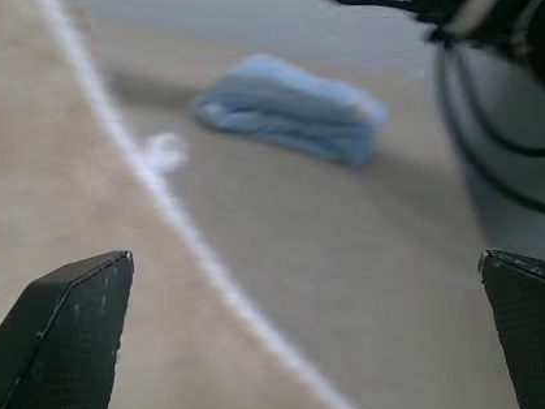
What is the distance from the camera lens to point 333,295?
10.65 inches

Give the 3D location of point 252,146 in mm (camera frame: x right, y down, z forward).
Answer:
(-16, -46, 417)

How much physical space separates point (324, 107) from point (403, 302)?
20.7 cm

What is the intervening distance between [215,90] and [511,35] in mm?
235

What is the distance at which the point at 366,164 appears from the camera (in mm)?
423

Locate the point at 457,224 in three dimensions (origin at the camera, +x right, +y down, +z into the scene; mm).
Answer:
(128, 14, 361)

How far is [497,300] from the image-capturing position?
98mm

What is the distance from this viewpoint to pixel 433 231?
34.8 cm

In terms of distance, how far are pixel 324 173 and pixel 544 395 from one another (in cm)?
32.1

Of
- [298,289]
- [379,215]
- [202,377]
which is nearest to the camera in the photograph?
[202,377]

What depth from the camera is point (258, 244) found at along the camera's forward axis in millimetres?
298

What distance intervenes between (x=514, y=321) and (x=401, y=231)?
0.832 ft

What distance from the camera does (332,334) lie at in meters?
0.243

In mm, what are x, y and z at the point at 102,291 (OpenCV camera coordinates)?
(-29, 15, 86)

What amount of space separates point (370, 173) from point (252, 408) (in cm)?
25.2

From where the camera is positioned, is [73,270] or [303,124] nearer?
[73,270]

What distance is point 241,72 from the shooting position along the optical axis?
459mm

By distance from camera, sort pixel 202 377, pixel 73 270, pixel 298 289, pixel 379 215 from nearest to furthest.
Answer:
pixel 73 270, pixel 202 377, pixel 298 289, pixel 379 215

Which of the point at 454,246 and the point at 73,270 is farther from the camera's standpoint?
the point at 454,246

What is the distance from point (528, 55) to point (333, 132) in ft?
0.562

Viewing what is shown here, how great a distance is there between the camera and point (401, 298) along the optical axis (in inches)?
10.94

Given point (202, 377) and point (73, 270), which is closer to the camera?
point (73, 270)

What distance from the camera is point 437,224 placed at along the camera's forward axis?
1.168ft
